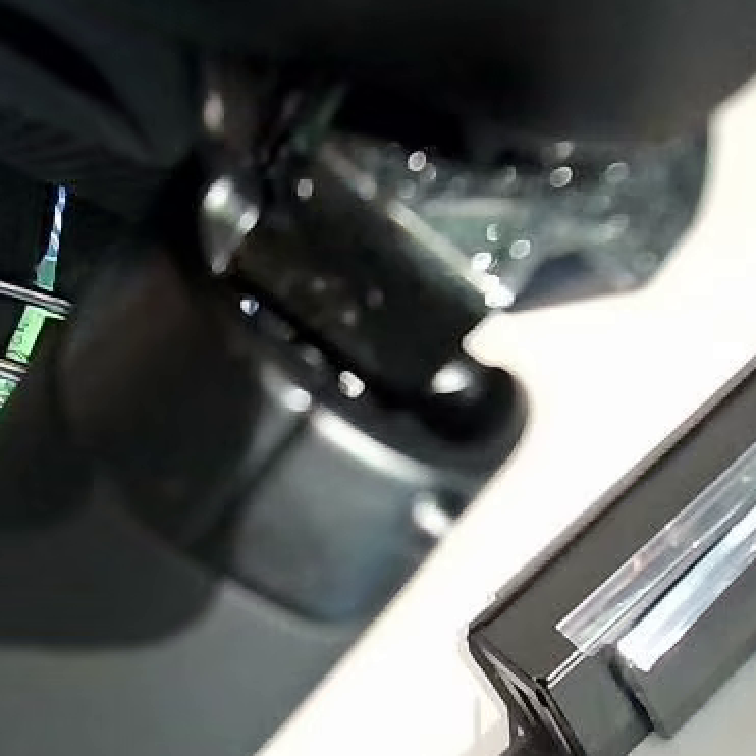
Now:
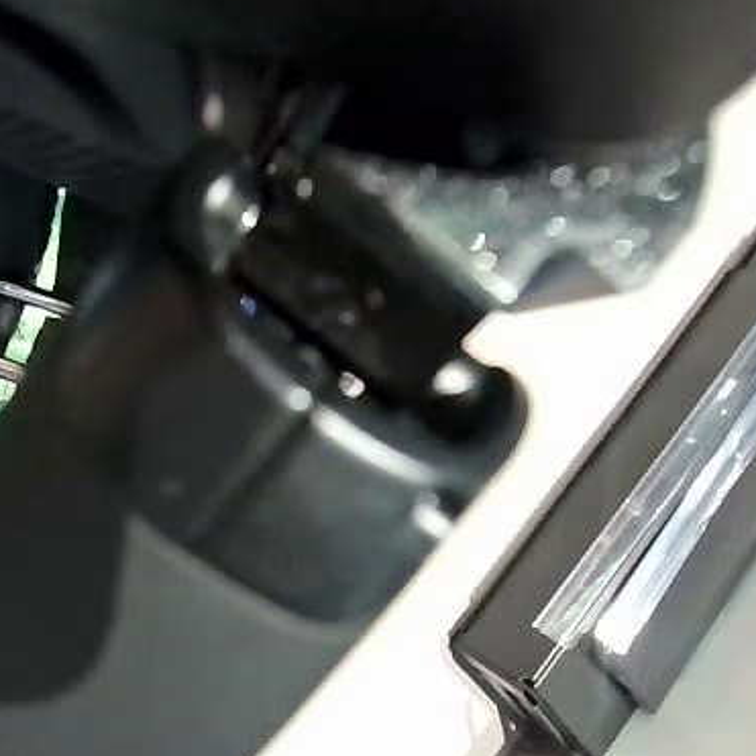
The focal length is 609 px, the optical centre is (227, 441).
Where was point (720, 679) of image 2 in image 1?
[744, 717]
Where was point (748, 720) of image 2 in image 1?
out of view
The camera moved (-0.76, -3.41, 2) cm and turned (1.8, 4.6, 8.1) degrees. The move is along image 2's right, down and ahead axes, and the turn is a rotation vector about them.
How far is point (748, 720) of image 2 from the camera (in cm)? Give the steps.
Match in image 1: out of view, so can't triangulate
Estimated depth ≈ 89.0 cm
